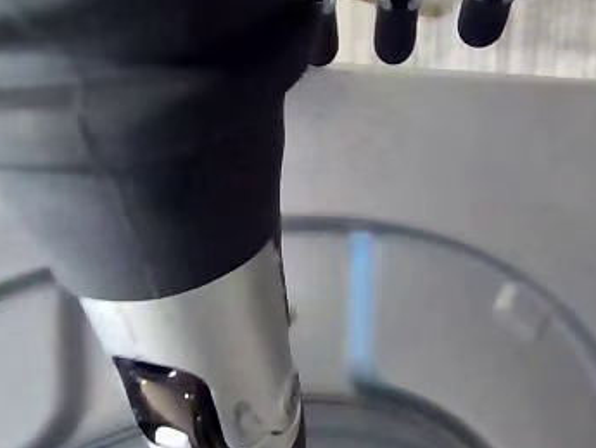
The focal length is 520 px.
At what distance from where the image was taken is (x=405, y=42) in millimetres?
161

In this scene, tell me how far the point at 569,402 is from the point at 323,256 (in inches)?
5.71

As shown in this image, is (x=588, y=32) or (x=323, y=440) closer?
(x=323, y=440)

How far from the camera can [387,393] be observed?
0.193 metres

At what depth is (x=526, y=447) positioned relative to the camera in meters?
0.224

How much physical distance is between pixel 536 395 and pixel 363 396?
0.281 feet

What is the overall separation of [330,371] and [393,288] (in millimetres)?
36

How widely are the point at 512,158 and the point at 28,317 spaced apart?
0.171 m

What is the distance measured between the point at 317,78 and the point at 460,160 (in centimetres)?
6.4

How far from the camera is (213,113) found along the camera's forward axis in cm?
4.7

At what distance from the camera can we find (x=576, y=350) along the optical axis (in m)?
0.227

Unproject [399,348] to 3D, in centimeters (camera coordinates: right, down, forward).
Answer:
(3.8, 4.5, 19.1)

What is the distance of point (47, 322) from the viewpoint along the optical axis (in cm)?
14.3

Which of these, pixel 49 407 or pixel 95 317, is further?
pixel 49 407

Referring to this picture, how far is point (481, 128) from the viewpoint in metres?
0.191

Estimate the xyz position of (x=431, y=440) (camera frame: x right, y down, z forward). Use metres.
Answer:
(0.052, 0.083, 0.204)

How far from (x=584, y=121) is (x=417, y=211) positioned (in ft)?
0.311

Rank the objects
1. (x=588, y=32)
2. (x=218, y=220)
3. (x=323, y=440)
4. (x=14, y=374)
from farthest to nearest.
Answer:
(x=588, y=32)
(x=323, y=440)
(x=14, y=374)
(x=218, y=220)

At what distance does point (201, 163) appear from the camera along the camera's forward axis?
0.159 feet

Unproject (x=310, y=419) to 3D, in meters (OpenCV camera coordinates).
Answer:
(0.005, 0.066, 0.183)

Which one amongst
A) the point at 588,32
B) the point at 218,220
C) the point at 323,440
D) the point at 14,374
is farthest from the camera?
the point at 588,32

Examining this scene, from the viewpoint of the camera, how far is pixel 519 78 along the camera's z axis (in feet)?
0.645

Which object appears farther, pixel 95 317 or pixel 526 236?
pixel 526 236
